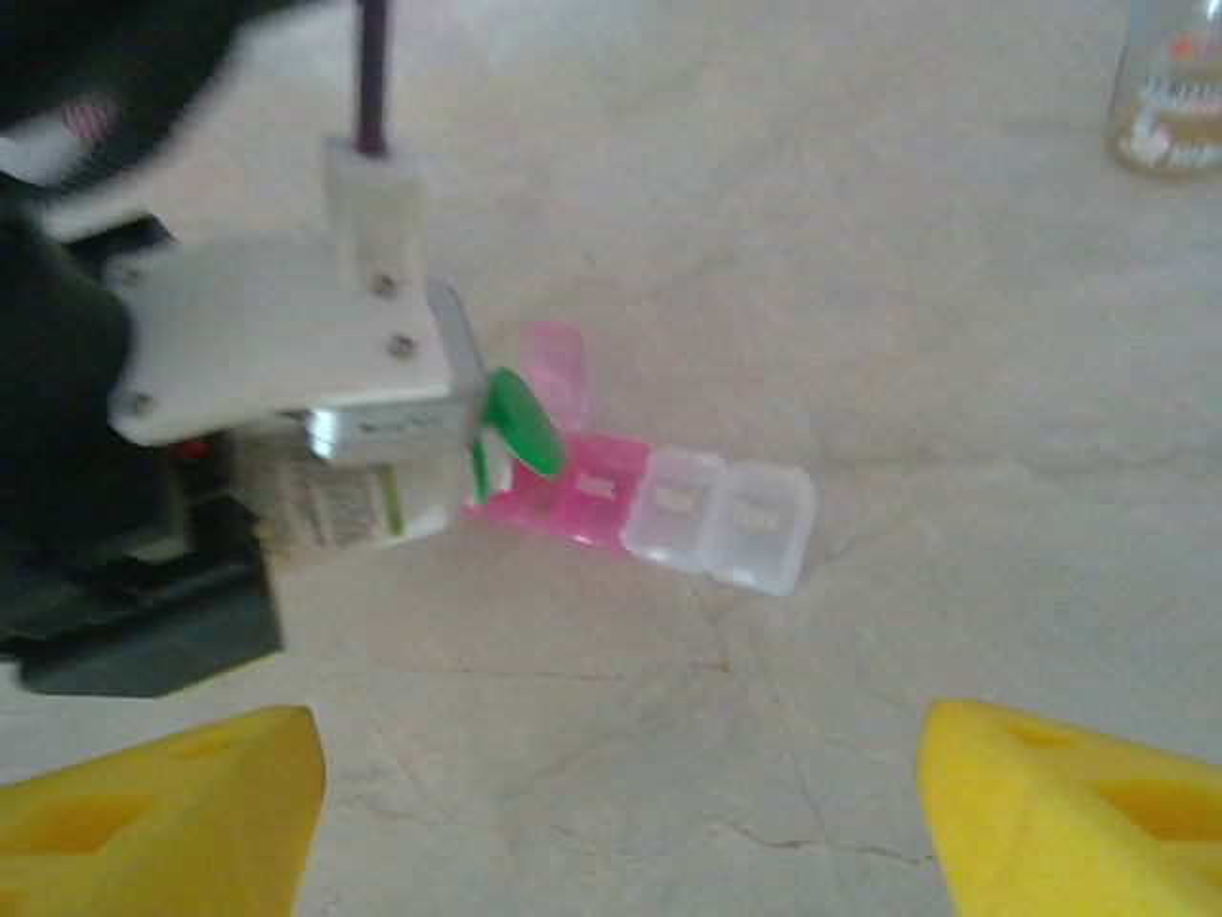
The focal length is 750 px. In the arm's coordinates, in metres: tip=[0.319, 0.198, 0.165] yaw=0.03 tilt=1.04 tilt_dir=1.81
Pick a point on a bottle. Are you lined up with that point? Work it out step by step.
Bottle: at (1165, 113)
Going straight down, the gripper lands at: (789, 843)
Error right in the picture ≈ 0.156 m
Error up in the picture ≈ 0.209 m
Picture right, in the arm's axes = (cos(yaw), sin(yaw)) = (cos(0.03), sin(0.03)) = (1.000, 0.030)
Picture up, in the arm's axes = (-sin(yaw), cos(yaw)) = (-0.030, 1.000)
Move = error right × picture right + error up × picture up = 0.156 × (1.000, 0.030) + 0.209 × (-0.030, 1.000) = (0.150, 0.214) m
New position = tip + move = (0.319, 0.198) + (0.150, 0.214) = (0.469, 0.412) m
Distance to move = √(0.150² + 0.214²) = 0.261 m
Lined up (within 0.02 m)? 0.261 ≥ 0.02, so no
